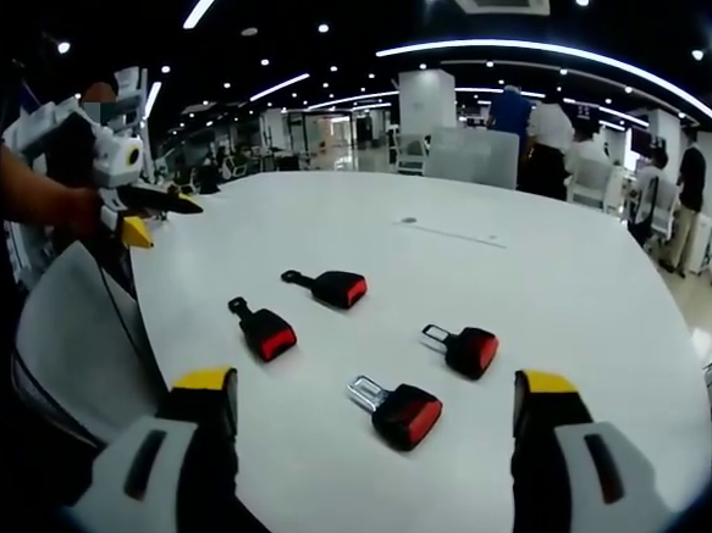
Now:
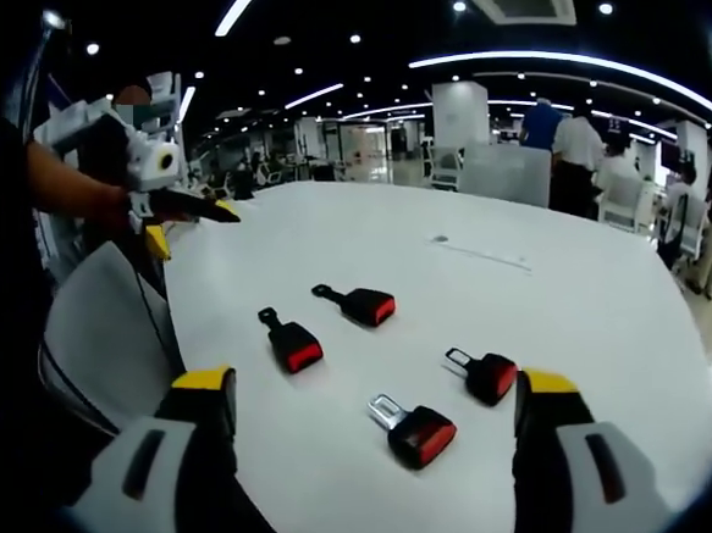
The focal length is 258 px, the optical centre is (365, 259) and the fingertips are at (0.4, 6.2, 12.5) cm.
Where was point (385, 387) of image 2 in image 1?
[363, 368]
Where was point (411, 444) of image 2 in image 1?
[397, 424]
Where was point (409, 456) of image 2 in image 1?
[397, 437]
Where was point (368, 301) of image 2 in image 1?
[338, 284]
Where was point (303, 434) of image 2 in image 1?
[283, 424]
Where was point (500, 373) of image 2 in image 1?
[480, 347]
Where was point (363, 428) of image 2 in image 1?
[345, 412]
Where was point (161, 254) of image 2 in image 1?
[139, 244]
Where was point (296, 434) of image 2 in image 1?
[275, 424]
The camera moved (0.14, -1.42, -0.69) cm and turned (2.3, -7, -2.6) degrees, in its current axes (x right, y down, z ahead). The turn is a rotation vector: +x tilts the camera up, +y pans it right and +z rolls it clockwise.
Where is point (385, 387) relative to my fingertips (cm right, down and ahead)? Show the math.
In image 1: (363, 368)
Lens distortion: small
Without the rotation = (363, 368) rotated by (-2.3, 7, 2.6) degrees = (390, 382)
Parallax in x = 390 − 385 = 5 px, too small to triangulate
Depth ≈ 26.0 cm
Right of the camera ≈ 2.2 cm
Down from the camera ≈ 14.1 cm
From the fingertips = (right, down, depth) − fingertips = (2.2, 14.1, 26.0) − (0.4, 6.2, 12.5) = (1.8, 7.9, 13.5) cm
If I closed now, would that point be between the fingertips? no
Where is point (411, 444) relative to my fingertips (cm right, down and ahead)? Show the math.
In image 1: (397, 424)
Lens distortion: too large to triangulate
Depth ≈ 17.0 cm
Right of the camera ≈ 3.7 cm
Down from the camera ≈ 15.3 cm
From the fingertips = (right, down, depth) − fingertips = (3.7, 15.3, 17.0) − (0.4, 6.2, 12.5) = (3.3, 9.1, 4.5) cm
If I closed now, would that point be between the fingertips? no
